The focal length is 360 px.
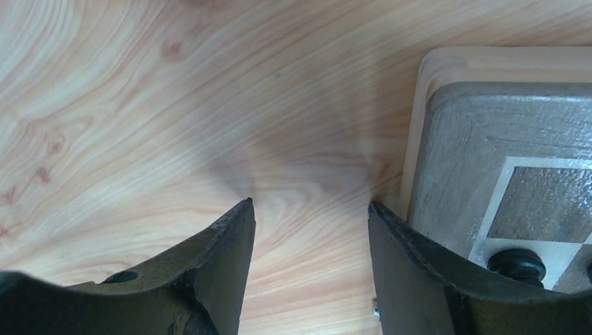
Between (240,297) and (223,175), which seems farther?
(223,175)

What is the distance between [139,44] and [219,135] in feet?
0.129

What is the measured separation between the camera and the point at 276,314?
0.722 feet

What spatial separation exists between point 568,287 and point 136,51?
182 mm

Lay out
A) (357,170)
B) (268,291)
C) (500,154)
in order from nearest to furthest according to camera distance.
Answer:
(500,154) → (357,170) → (268,291)

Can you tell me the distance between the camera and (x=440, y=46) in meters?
0.101

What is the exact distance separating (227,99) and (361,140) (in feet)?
0.159

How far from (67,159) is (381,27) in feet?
0.450

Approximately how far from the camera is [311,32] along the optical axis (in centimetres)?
10.4

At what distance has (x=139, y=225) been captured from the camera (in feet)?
0.590

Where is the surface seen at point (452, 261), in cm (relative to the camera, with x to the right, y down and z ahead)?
(3.8, 2.2, 8.4)

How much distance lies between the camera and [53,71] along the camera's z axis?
12.7 cm

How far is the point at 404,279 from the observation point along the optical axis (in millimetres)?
90

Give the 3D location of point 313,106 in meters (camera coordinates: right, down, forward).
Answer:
(0.006, -0.020, 0.121)

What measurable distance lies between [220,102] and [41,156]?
3.51 inches

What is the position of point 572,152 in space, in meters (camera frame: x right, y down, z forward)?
(0.083, -0.005, 0.103)

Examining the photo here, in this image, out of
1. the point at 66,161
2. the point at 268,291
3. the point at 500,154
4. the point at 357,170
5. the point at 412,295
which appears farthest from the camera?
the point at 268,291

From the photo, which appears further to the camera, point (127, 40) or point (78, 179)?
point (78, 179)

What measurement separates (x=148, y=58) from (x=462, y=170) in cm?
10.7

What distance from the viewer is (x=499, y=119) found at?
0.329 feet

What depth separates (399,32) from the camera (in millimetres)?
100

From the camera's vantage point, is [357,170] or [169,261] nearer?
[169,261]

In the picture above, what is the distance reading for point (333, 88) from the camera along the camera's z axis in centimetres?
11.5
